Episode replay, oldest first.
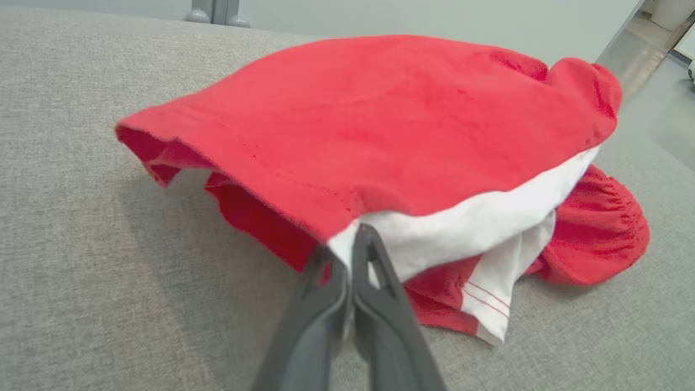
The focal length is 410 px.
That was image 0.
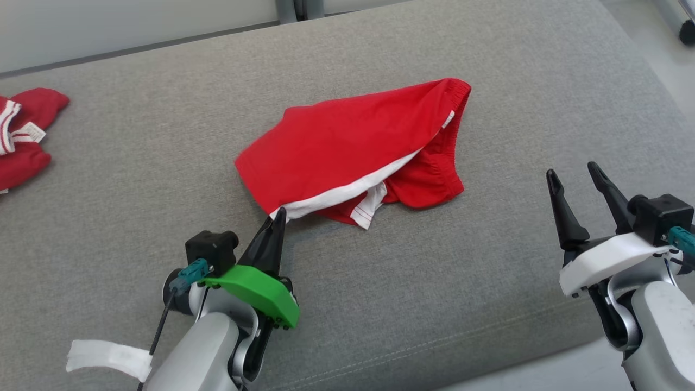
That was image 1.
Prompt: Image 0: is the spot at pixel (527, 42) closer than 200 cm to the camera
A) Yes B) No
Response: A)

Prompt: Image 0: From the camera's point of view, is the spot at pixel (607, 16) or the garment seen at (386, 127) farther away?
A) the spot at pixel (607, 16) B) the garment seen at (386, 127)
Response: A)

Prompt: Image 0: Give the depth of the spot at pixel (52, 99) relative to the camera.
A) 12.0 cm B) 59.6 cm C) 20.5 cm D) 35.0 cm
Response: C)

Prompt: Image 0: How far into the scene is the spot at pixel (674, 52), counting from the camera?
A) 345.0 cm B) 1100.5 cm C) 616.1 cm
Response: A)

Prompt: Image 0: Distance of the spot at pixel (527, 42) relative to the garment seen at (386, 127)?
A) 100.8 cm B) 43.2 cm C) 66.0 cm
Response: A)

